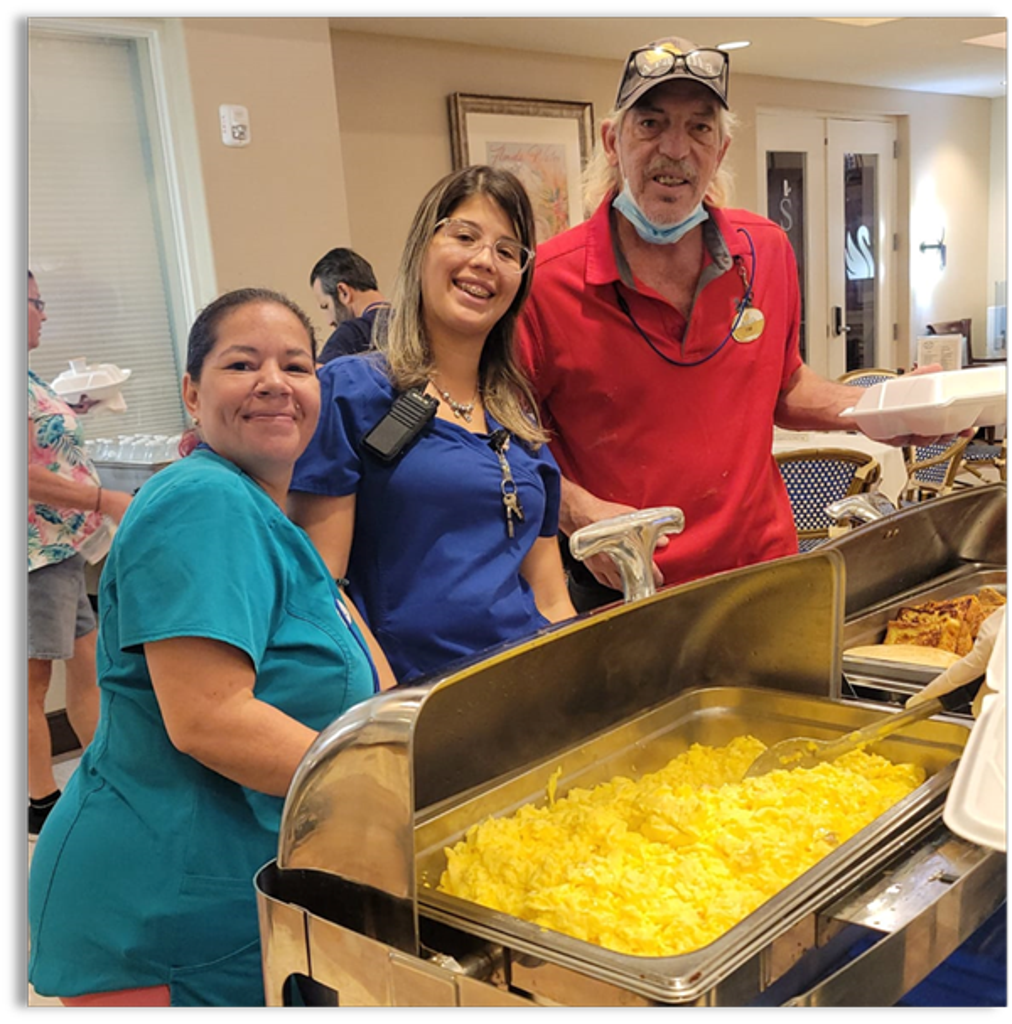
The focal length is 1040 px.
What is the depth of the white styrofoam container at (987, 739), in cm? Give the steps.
Edge pixels: (1003, 610), (1002, 851)
True size across the line of sight ≈ 15.3 cm
Size in pixels = √((1003 - 1002)² + (851 - 610)²) = 241 px
Depth = focal length · true size / size in pixels = 1040 · 15.3 / 241 = 66.0 cm
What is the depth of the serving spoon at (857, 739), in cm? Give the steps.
Edge pixels: (748, 770), (976, 696)
True size across the line of sight ≈ 28.5 cm
Size in pixels = √((976 - 748)² + (770 - 696)²) = 240 px
Depth = focal length · true size / size in pixels = 1040 · 28.5 / 240 = 123.5 cm
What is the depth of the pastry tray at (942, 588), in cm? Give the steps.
Edge pixels: (842, 671), (1006, 594)
True size across the line of sight ≈ 32.0 cm
Size in pixels = √((1006 - 842)² + (671 - 594)²) = 181 px
Depth = focal length · true size / size in pixels = 1040 · 32.0 / 181 = 183.9 cm
